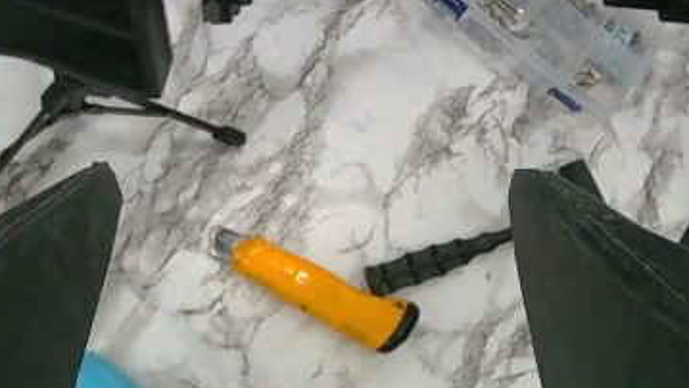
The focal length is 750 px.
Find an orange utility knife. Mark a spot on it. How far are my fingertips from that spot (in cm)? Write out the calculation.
Where the fingertips would meet: at (318, 190), depth ≈ 14.9 cm
Orange utility knife: at (373, 321), depth ≈ 47.5 cm
Forward = object depth − fingertip depth = 47.5 − 14.9 = 32.6 cm
Right of the fingertips ≈ 2.1 cm
Down from the fingertips ≈ 12.4 cm
Distance = √(forward² + right² + down²) = √(32.6² + 2.1² + 12.4²) = 34.9 cm
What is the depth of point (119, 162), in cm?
49.6
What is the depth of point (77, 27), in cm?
23.5
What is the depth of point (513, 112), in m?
0.610
